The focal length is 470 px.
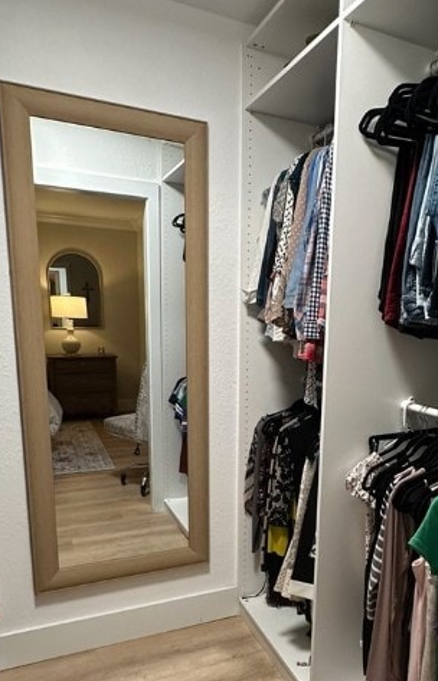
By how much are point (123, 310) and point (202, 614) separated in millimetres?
1407

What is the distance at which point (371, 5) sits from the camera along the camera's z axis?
4.52 feet

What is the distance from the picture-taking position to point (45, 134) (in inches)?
72.5

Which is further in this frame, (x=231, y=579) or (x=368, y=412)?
(x=231, y=579)

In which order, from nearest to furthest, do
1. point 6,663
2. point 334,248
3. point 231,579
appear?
point 334,248 < point 6,663 < point 231,579

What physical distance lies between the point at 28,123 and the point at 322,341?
48.8 inches

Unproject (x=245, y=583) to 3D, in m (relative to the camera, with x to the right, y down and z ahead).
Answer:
(0.13, 1.15, 2.05)

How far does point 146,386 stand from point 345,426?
950 millimetres

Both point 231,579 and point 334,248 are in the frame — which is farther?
point 231,579

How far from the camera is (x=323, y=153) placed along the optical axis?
1.65m

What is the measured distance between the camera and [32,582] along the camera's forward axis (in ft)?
5.82

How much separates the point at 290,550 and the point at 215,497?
0.49 meters

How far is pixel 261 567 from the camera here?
2.02 metres

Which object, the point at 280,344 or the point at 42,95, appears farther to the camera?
the point at 280,344

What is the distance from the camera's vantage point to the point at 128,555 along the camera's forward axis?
6.31 feet

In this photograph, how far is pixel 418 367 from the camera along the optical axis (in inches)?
60.4

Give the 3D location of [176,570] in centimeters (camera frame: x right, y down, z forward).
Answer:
(-19, 104, 198)

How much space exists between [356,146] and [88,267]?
3.50 feet

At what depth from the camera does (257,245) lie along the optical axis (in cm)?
206

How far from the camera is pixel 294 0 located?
5.83 ft

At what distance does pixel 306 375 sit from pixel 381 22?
1.23 m

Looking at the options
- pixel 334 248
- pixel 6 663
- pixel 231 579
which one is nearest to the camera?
pixel 334 248

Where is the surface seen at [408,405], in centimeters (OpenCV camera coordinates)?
(62, 22, 149)
